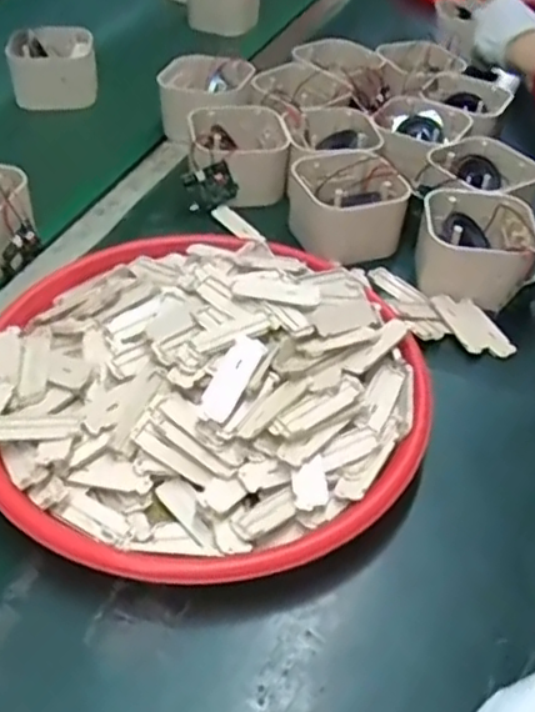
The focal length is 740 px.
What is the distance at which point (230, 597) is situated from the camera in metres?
0.410

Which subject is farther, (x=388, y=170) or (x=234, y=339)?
(x=388, y=170)

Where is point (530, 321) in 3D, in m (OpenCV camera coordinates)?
(0.209, -0.027, 0.581)

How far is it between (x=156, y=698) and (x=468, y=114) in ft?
1.968

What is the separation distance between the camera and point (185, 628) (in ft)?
1.297

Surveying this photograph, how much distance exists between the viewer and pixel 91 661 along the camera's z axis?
0.384 m

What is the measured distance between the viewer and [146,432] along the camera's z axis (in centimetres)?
44.5

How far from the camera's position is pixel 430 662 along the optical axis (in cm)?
38.8

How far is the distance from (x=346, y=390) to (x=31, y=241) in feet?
1.003

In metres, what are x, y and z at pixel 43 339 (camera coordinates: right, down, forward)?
(-0.148, -0.011, 0.494)

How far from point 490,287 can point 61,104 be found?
1.642ft

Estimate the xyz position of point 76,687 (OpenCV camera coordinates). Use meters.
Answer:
(-0.094, 0.164, 0.375)

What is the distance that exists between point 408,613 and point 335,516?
2.54 inches

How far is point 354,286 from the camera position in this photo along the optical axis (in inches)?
21.32

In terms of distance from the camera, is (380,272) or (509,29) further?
(509,29)

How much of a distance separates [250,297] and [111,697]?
9.90 inches

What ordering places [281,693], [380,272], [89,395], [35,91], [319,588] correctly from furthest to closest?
[35,91] → [380,272] → [89,395] → [319,588] → [281,693]

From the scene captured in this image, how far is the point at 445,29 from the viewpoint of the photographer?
880 millimetres

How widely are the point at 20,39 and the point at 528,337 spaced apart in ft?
2.084

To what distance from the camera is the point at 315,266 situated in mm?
573

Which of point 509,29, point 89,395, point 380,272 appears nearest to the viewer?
point 89,395

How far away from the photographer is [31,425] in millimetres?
445

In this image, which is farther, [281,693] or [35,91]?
[35,91]
